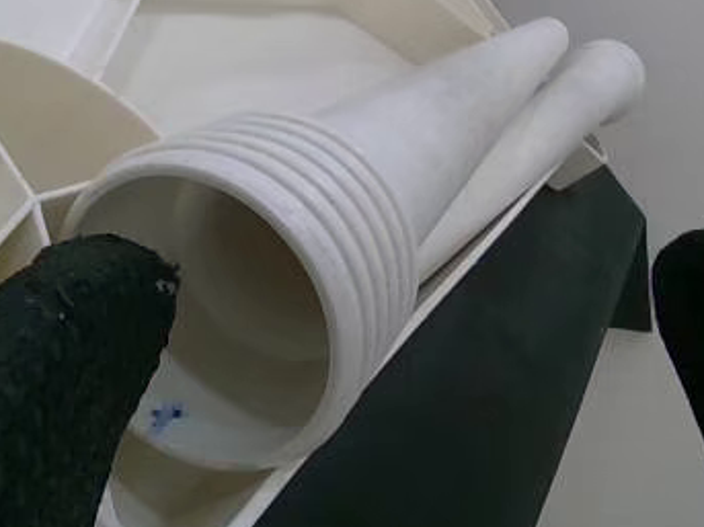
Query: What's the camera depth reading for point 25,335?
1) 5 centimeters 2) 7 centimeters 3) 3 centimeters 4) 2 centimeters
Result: 2
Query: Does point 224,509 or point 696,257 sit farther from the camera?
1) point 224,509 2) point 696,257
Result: 1
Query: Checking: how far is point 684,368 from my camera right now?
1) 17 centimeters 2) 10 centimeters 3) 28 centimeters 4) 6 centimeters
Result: 2
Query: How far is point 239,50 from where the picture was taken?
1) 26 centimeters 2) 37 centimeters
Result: 1
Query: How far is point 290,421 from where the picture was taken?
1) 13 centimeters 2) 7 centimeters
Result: 1
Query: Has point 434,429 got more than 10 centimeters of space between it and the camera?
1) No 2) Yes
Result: 2
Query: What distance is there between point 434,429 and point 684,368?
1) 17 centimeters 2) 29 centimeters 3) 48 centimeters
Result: 1
